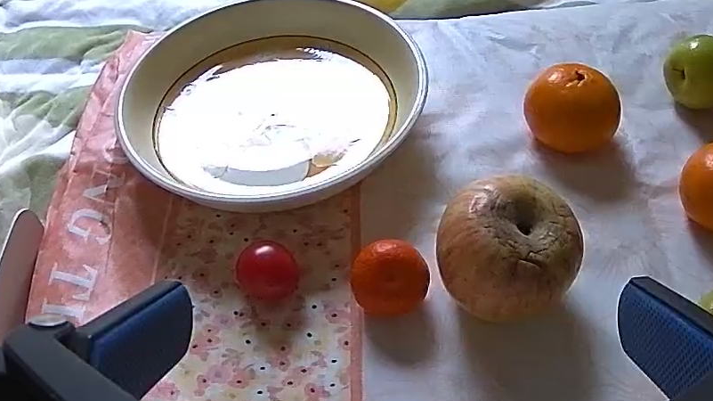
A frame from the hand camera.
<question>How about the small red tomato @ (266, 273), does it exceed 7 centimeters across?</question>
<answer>No.</answer>
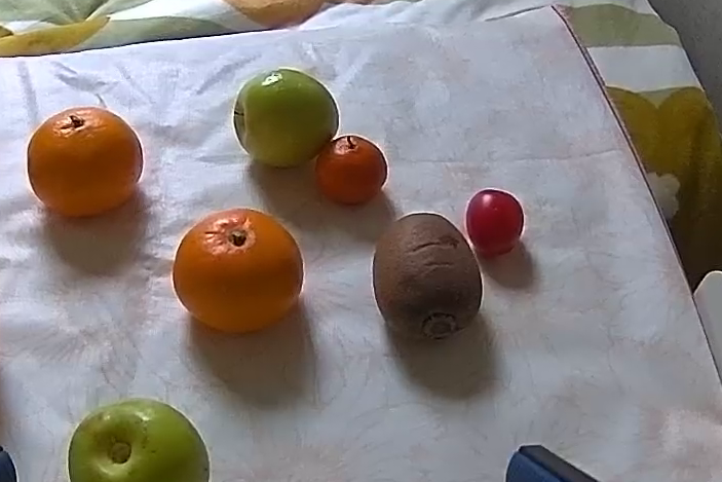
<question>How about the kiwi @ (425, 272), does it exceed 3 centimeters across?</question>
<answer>Yes.</answer>
